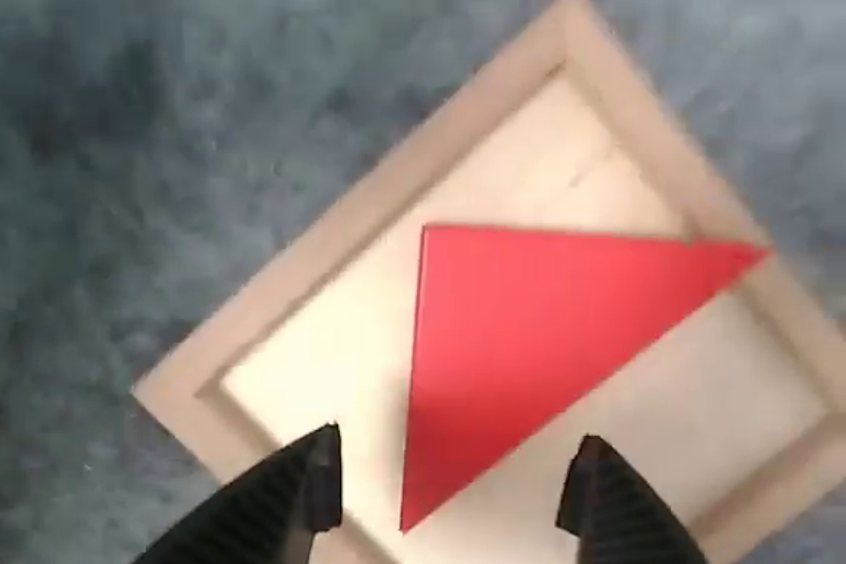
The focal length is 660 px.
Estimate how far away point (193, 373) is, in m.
0.141
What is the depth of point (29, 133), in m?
0.139
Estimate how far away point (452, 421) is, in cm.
14.7
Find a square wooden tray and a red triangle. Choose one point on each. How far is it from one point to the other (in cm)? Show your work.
Square wooden tray: pixel (349, 230), depth ~ 13.5 cm
Red triangle: pixel (555, 341), depth ~ 14.2 cm
Difference in the image plane ~ 5.0 cm
Depth difference = 14.2 - 13.5 = 0.7 cm
Total distance = sqrt(difference in the image plane**2 + depth difference**2) = sqrt(5.0**2 + 0.7**2) = 5.0 cm
